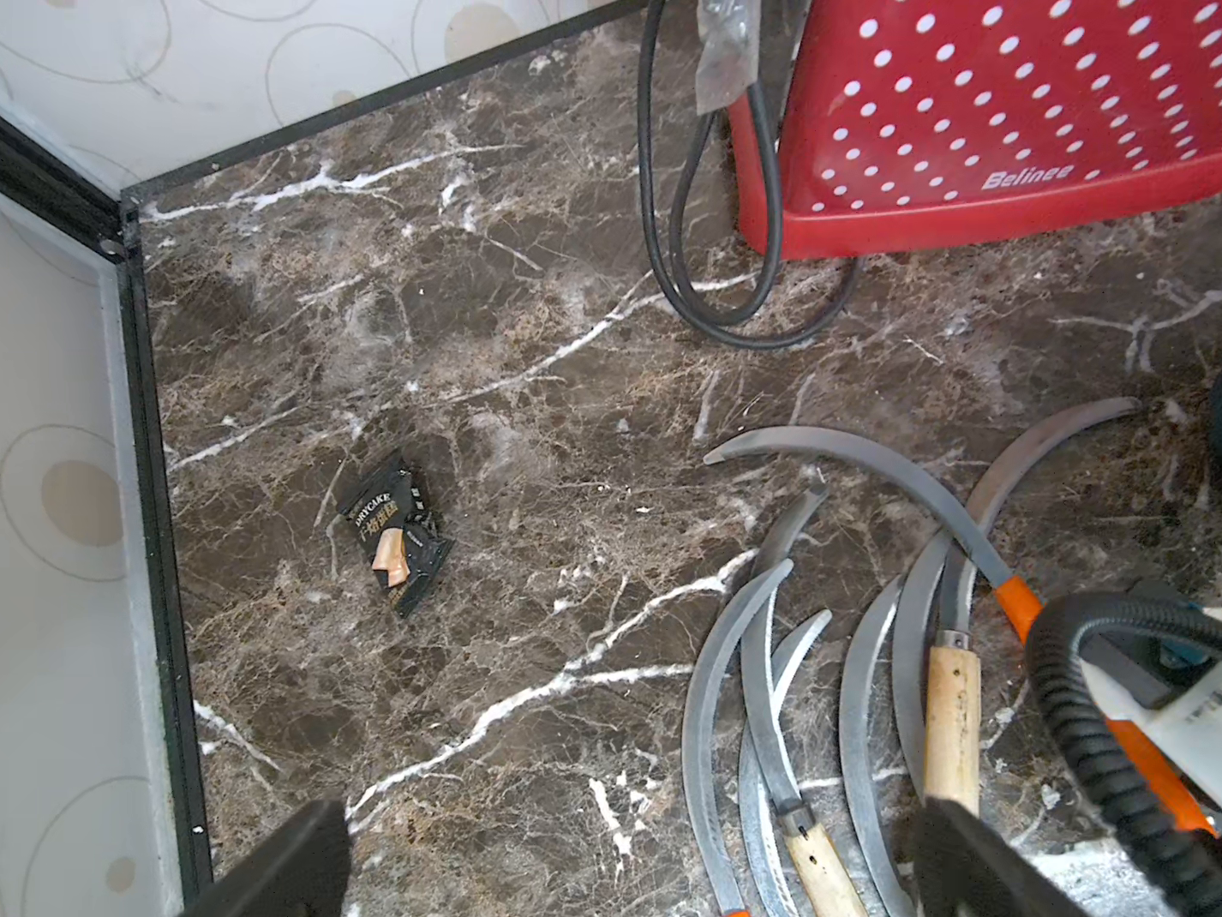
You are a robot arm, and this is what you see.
Q1. Can u tell how long the small black snack packet at 392,514 is
A1. 3 inches

